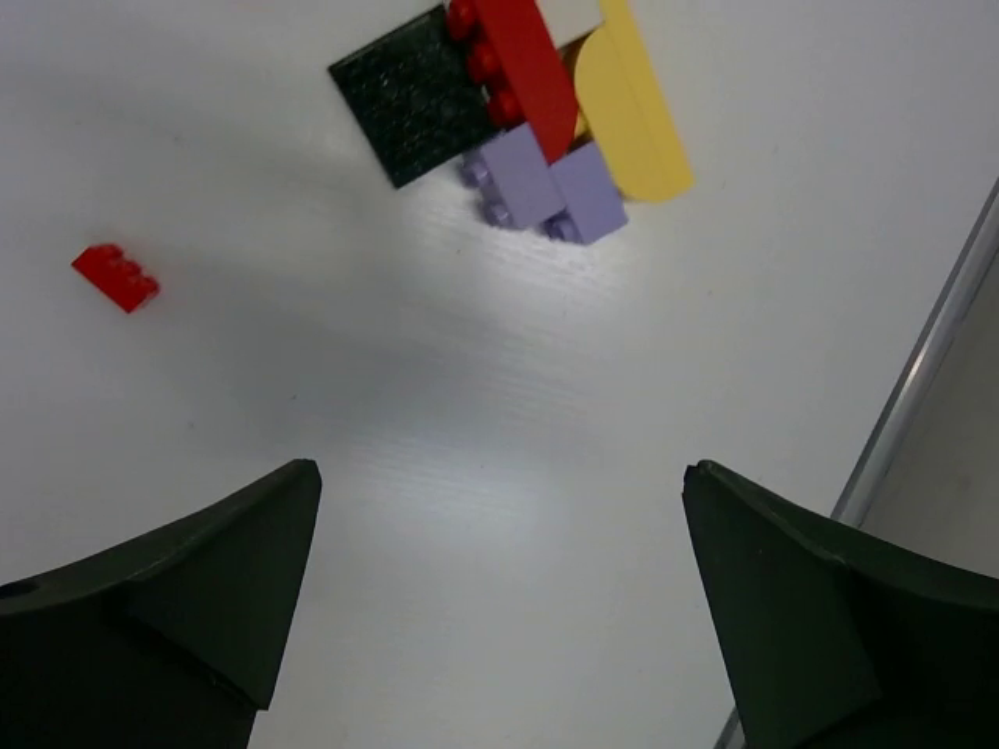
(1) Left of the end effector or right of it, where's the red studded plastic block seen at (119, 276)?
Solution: Left.
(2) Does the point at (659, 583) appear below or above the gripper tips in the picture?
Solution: Below.
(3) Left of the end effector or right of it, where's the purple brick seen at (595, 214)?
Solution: Right.
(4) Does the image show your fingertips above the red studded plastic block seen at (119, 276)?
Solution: No.
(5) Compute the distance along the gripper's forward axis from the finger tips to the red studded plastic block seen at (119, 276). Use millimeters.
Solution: About 88 millimeters.
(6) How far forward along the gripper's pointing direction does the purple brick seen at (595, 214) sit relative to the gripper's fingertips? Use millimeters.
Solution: About 109 millimeters.
